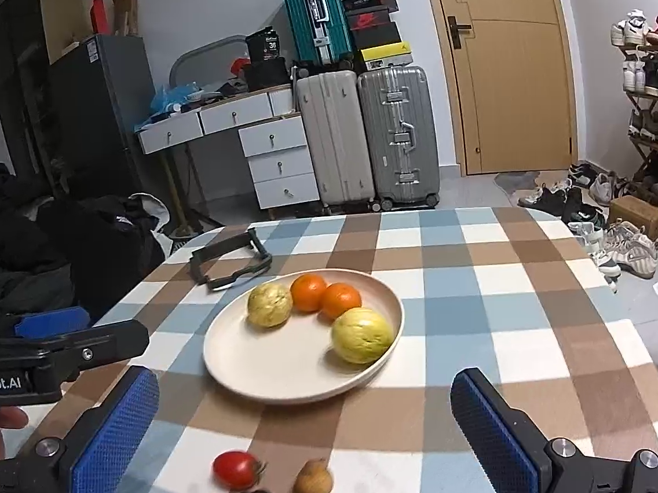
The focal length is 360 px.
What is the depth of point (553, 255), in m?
0.41
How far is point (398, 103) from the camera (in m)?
1.75
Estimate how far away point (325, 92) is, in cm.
180.4
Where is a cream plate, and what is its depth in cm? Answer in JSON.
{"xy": [289, 363], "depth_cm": 35.0}
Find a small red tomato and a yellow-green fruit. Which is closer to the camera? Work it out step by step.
Small red tomato: at (238, 470), depth: about 22.7 cm
Yellow-green fruit: at (361, 334), depth: about 30.4 cm
Compare the depths: 22.7 < 30.4
Closer to the camera: small red tomato
